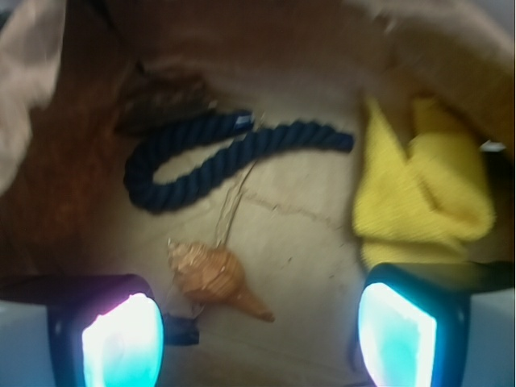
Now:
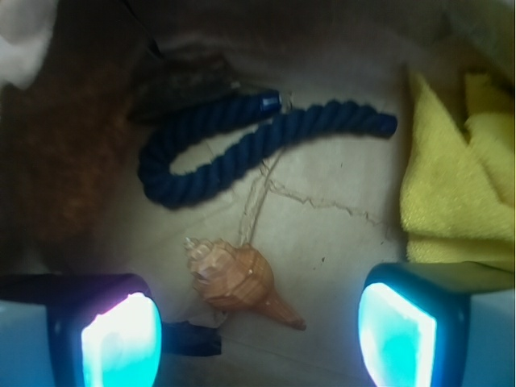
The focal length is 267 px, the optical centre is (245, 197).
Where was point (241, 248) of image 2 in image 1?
[216, 249]
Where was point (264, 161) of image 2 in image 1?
[238, 172]
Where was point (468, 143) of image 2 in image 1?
[407, 162]
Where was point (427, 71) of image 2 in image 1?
[381, 95]
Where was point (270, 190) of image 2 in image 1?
[243, 198]
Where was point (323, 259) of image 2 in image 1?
[290, 259]
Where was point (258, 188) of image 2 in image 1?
[232, 196]
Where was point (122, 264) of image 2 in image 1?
[109, 264]
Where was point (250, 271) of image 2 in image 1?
[223, 268]
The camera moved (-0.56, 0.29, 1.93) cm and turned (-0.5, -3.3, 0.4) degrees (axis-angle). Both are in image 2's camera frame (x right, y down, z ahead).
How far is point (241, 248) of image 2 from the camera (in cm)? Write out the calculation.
In image 1: (216, 249)
Lens distortion: small
Without the rotation = (216, 249) rotated by (0.5, 3.3, -0.4) degrees = (232, 247)
Shift in x = 232 - 241 = -9 px, too small to triangulate
Depth by eye: about 12.2 cm
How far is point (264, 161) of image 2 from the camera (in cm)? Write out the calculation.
In image 1: (238, 172)
Lens distortion: small
Without the rotation = (238, 172) rotated by (0.5, 3.3, -0.4) degrees = (253, 170)
Shift in x = 253 - 264 = -11 px
Pixels from centre = 253 - 245 = 8 px
Depth = (focal length * move right - pixels from centre * move ahead) / shift = (267 * (-0.56) - 8 * 1.93) / (-11) = (-149.52 - 15.44) / (-11) = -164.96 / (-11) = 15.0 cm
